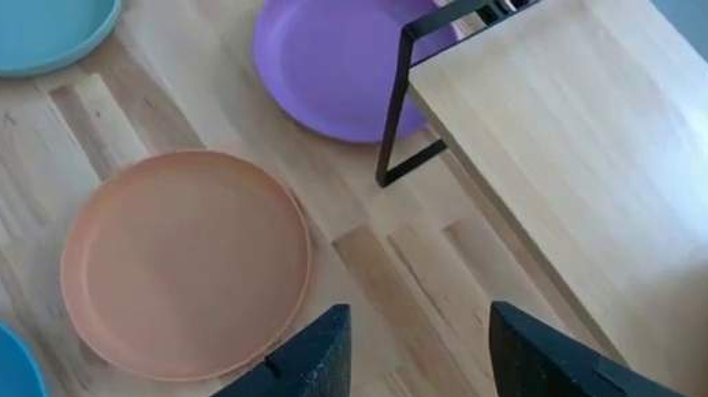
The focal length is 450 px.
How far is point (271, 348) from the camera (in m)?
0.355
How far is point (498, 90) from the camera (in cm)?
27.7
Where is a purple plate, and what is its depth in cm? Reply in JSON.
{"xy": [325, 40], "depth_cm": 44.1}
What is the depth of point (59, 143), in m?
0.374
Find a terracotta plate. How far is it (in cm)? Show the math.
Location: (186, 259)
Opposite edges: (62, 266), (309, 266)
Span in the image = 309 - 62 = 247 px
Physical span ≈ 18.8 cm
Depth = focal length * physical span / span in the image = 450 * 18.8 / 247 = 34.3 cm
